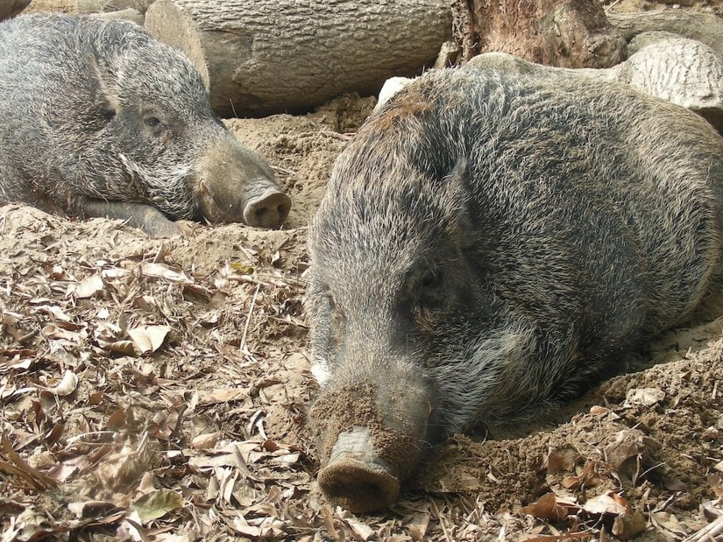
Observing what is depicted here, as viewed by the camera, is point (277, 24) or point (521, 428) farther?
point (277, 24)

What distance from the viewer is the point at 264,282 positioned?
540cm

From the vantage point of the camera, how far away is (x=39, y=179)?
22.7 ft

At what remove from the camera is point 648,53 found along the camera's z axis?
6.60 m

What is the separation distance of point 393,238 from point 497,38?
3962 millimetres

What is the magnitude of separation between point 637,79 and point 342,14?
282 cm

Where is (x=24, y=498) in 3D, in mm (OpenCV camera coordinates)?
(-1220, 826, 3302)

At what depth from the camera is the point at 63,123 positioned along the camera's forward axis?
6.95 meters

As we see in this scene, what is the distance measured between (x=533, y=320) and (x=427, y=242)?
674 millimetres

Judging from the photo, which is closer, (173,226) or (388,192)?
(388,192)

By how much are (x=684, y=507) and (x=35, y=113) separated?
5516 millimetres

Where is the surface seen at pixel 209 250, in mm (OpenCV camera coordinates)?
(-956, -126, 5735)

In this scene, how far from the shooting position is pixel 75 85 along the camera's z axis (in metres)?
7.01

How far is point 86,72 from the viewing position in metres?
7.07

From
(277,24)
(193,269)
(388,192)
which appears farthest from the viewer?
(277,24)

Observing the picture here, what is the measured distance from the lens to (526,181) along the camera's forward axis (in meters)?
4.55

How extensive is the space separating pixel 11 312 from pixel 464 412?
2314 millimetres

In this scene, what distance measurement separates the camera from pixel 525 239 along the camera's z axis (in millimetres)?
4482

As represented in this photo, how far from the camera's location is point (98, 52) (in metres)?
7.17

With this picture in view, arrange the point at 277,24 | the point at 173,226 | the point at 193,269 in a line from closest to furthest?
1. the point at 193,269
2. the point at 173,226
3. the point at 277,24

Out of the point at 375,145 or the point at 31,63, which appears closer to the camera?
the point at 375,145

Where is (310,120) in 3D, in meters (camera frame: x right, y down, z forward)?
(-0.46, -1.35, 8.23)

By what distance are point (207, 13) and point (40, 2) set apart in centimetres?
379
